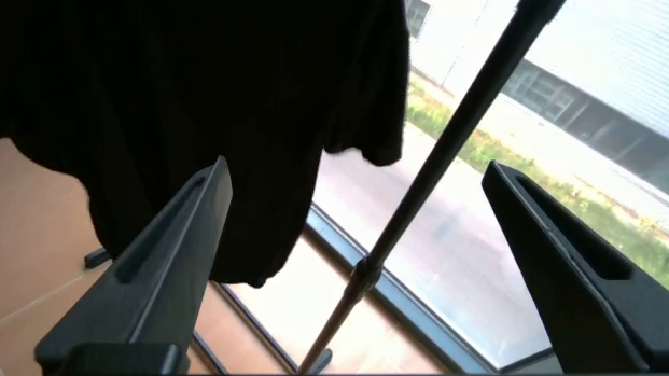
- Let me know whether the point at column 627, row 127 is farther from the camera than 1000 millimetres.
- nope
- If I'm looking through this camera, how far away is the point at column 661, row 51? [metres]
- ~0.531 metres
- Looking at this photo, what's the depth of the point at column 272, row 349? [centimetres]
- ~110.2 centimetres
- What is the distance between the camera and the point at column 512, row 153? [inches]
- ~30.0 inches
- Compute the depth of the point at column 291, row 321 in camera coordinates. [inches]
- ~45.5 inches
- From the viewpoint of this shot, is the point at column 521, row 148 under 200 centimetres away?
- yep
